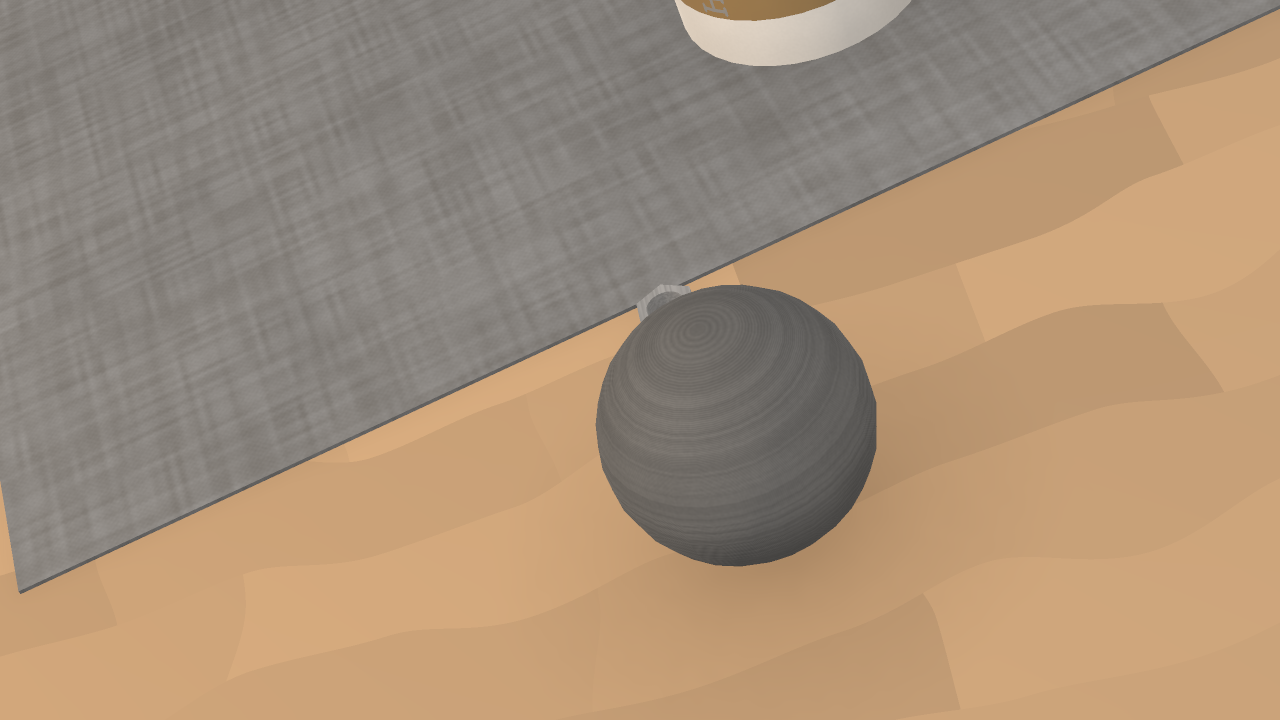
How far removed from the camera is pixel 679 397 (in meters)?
0.460

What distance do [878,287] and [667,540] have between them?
3.82 inches

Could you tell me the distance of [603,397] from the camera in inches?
18.79

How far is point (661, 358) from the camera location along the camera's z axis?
46.5cm

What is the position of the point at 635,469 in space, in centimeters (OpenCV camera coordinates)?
(-0.1, 2.1, 46.7)

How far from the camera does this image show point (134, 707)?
0.521 m

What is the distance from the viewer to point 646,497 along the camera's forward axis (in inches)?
18.43

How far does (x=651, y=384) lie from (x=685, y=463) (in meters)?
0.017

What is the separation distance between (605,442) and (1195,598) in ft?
0.386

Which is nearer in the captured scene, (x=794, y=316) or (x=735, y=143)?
(x=794, y=316)

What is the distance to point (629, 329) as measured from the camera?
556 mm

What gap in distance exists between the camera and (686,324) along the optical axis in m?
0.468

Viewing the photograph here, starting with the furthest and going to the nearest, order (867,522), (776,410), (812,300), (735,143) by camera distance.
(735,143), (812,300), (867,522), (776,410)

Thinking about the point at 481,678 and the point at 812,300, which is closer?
the point at 481,678

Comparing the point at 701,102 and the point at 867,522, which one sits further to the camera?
the point at 701,102

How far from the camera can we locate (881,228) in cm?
55.4

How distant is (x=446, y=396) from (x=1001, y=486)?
0.454 ft

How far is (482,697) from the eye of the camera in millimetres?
494

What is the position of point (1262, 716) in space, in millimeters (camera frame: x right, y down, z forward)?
(113, 65, 436)

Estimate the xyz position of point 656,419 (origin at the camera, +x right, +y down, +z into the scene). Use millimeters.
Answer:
(3, 11, 462)

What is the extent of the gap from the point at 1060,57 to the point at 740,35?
0.264ft

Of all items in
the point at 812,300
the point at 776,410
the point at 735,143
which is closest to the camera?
the point at 776,410

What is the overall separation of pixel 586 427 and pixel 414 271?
0.078 m
